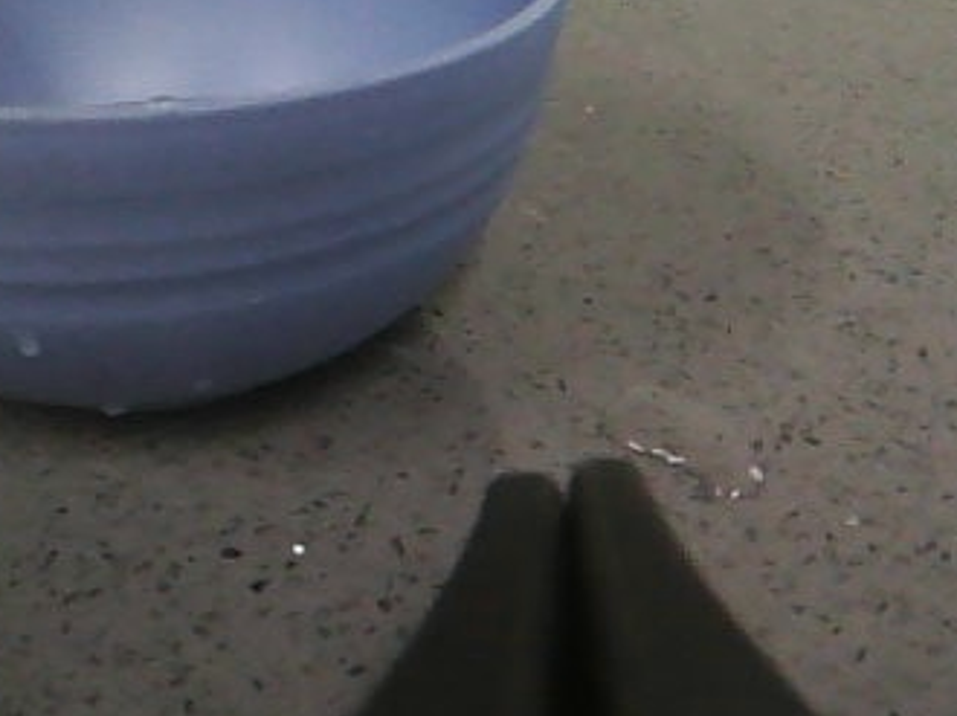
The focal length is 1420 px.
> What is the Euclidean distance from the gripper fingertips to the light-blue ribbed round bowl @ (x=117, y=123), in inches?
3.6
